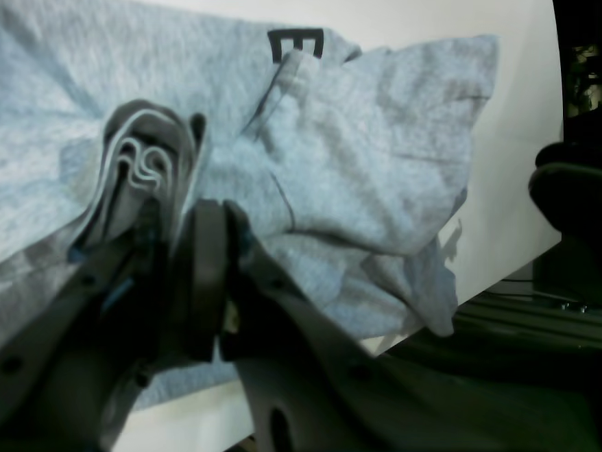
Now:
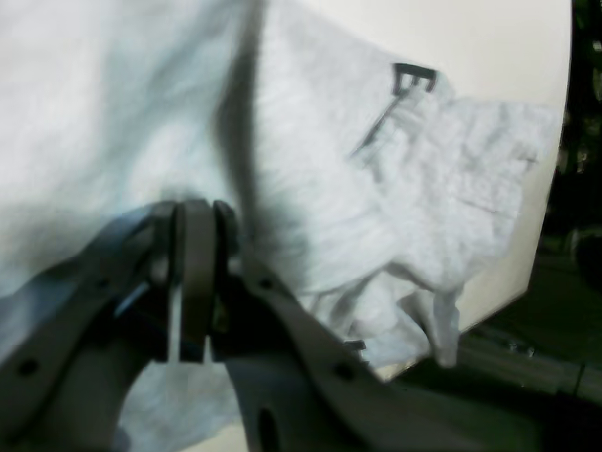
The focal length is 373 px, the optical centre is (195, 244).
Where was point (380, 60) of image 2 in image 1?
[250, 31]
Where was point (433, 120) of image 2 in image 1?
[317, 79]
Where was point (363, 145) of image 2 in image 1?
[253, 117]
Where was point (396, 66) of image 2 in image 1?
[270, 34]
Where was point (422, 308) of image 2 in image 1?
[388, 275]
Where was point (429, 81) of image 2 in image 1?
[315, 41]
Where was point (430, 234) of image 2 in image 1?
[355, 196]
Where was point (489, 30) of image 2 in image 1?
out of view
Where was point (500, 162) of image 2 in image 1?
[434, 107]
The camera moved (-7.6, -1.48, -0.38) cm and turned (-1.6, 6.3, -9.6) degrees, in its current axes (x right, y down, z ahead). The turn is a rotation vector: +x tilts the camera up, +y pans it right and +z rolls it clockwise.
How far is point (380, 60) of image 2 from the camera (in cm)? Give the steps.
Same point in image 1: (250, 31)
Lens distortion: small
Corrected for the turn = (250, 31) rotated by (1.6, -6.3, 9.6) degrees = (245, 29)
Parallax in x = 245 - 380 = -135 px
Pixels from centre = 245 - 195 = 50 px
Depth = (focal length * move right - pixels from centre * move ahead) / parallax = (373 * (-7.6) - 50 * (-0.38)) / (-135) = (-2834.8 - (-19)) / (-135) = -2815.8 / (-135) = 20.9 cm
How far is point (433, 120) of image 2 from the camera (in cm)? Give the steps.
Same point in image 1: (317, 79)
Lens distortion: small
Corrected for the turn = (317, 79) rotated by (1.6, -6.3, 9.6) degrees = (300, 91)
Parallax in x = 300 - 433 = -133 px
Pixels from centre = 300 - 195 = 105 px
Depth = (focal length * move right - pixels from centre * move ahead) / parallax = (373 * (-7.6) - 105 * (-0.38)) / (-133) = (-2834.8 - (-39.9)) / (-133) = -2794.9 / (-133) = 21.0 cm
